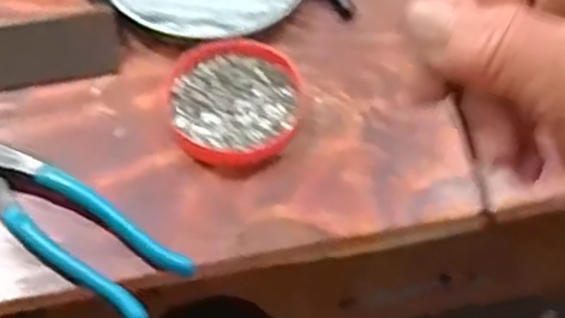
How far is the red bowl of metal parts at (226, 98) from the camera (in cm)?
49.7
